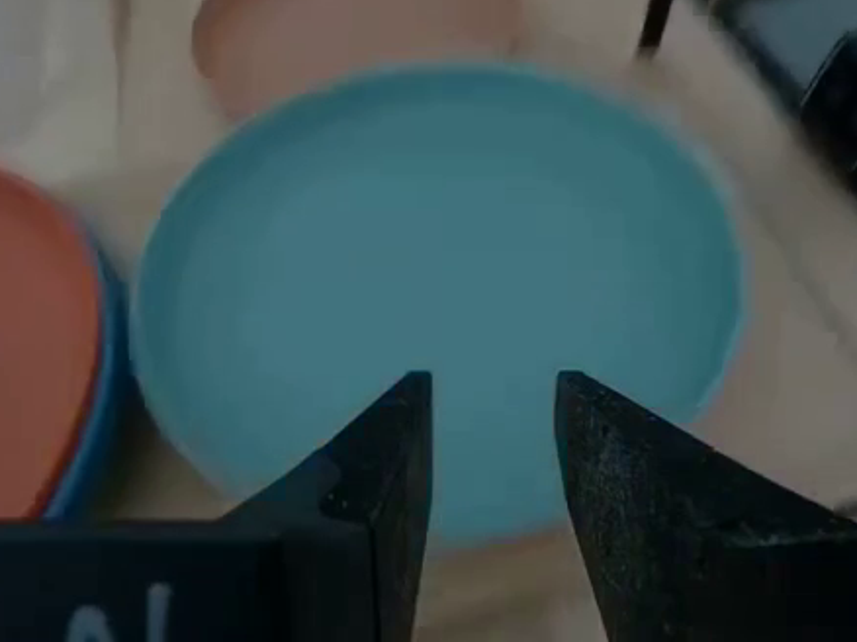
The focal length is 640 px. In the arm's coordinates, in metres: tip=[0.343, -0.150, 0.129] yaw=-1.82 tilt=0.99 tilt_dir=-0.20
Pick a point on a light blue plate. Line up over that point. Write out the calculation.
Light blue plate: pixel (443, 271)
Where the gripper would land: (504, 551)
Offset right in the image ≈ -0.017 m
Offset up in the image ≈ 0.097 m
Image right, in the arm's axes = (cos(yaw), sin(yaw)) = (cos(-1.82), sin(-1.82)) = (-0.247, -0.969)
Image up, in the arm's axes = (-sin(yaw), cos(yaw)) = (0.969, -0.247)
Move = offset right × image right + offset up × image up = -0.017 × (-0.247, -0.969) + 0.097 × (0.969, -0.247) = (0.098, -0.007) m
Goal = tip + move = (0.343, -0.150) + (0.098, -0.007) = (0.441, -0.157) m
Distance to move = √(0.098² + (-0.007)²) = 0.098 m
Lined up already (within 0.02 m)? 0.098 ≥ 0.02, so no
